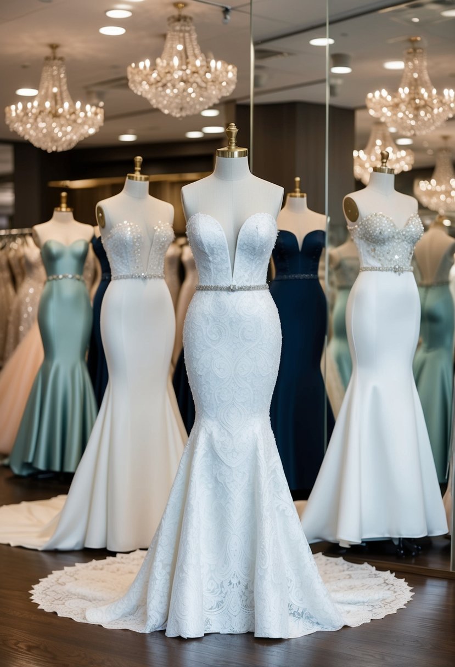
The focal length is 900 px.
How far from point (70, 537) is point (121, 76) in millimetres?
4188

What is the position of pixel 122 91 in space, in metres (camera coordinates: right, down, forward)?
(-0.87, -1.99, 7.41)

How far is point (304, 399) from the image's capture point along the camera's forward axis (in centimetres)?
529

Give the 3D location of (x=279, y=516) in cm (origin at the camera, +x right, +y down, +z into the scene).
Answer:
(19, 67, 329)

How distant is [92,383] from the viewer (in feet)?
21.4

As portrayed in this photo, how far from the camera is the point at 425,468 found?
429 centimetres

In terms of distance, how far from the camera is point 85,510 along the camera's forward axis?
4449 millimetres

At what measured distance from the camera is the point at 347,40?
4598 millimetres

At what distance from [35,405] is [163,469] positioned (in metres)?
1.99

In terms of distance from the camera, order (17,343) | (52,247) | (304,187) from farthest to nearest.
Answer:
1. (17,343)
2. (52,247)
3. (304,187)

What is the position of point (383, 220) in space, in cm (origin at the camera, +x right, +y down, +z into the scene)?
(75, -54, 430)

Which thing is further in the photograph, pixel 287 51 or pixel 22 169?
pixel 22 169

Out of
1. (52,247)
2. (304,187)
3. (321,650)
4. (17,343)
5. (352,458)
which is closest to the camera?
(321,650)

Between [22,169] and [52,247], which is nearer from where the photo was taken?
[52,247]

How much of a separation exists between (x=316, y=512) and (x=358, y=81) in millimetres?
2183

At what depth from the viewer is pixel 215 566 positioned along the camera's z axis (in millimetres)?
3240

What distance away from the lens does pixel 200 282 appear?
340 centimetres

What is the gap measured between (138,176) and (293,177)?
0.94 metres

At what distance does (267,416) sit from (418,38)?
220cm

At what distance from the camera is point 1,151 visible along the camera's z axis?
29.9ft

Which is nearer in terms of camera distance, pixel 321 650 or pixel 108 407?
pixel 321 650

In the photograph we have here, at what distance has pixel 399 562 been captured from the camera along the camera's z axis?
4117mm

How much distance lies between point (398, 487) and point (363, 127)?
1.83m
